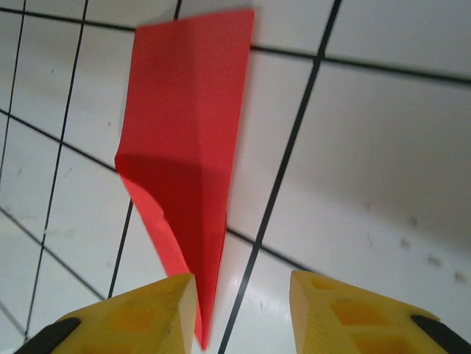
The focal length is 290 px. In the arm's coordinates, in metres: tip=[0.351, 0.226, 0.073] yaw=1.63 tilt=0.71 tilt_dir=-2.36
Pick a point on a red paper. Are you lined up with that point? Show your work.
Red paper: at (174, 158)
Going straight down, the gripper lands at: (300, 252)
Gap right in the image ≈ -0.080 m
Gap up in the image ≈ 0.053 m
Image right, in the arm's axes = (cos(yaw), sin(yaw)) = (cos(1.63), sin(1.63)) = (-0.059, 0.998)
Image up, in the arm's axes = (-sin(yaw), cos(yaw)) = (-0.998, -0.059)
Move = gap right × image right + gap up × image up = -0.080 × (-0.059, 0.998) + 0.053 × (-0.998, -0.059) = (-0.048, -0.083) m
Goal = tip + move = (0.351, 0.226) + (-0.048, -0.083) = (0.303, 0.143) m
Length of the move = √((-0.048)² + (-0.083)²) = 0.096 m
Lined up (within 0.02 m)? 0.096 ≥ 0.02, so no
